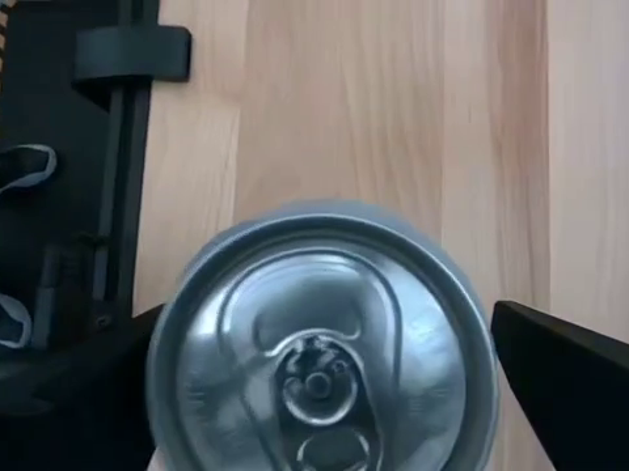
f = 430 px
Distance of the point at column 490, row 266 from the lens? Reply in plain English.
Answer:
The estimated depth of the point at column 490, row 266 from the camera is 7.3 inches.
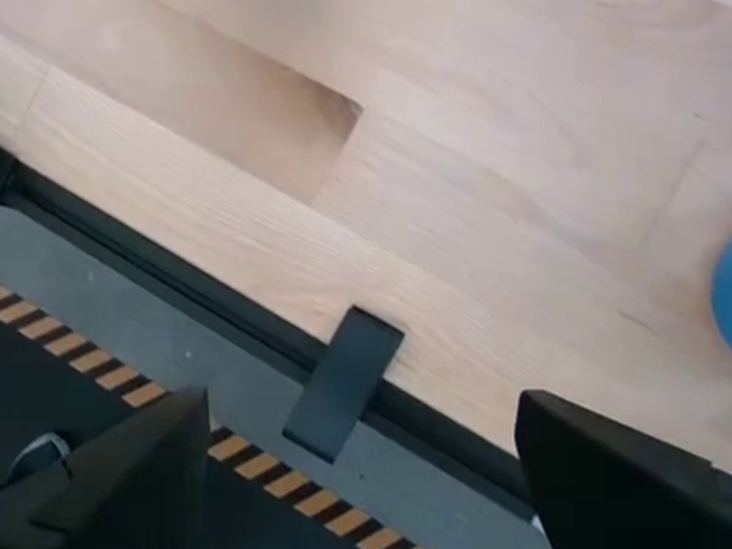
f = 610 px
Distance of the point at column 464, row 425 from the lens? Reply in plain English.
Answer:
The estimated depth of the point at column 464, row 425 from the camera is 9.6 inches.
